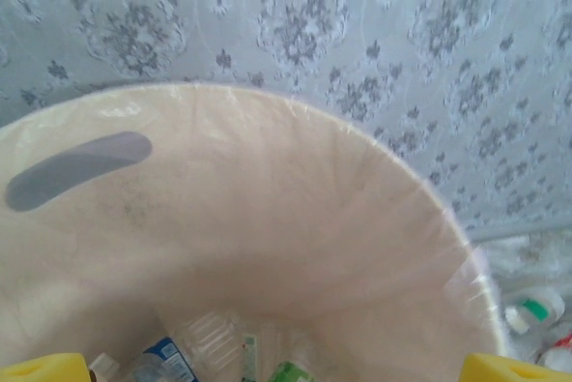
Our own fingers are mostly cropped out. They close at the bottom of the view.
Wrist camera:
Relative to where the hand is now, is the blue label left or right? left
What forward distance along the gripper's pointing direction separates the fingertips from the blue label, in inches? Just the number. 8.4
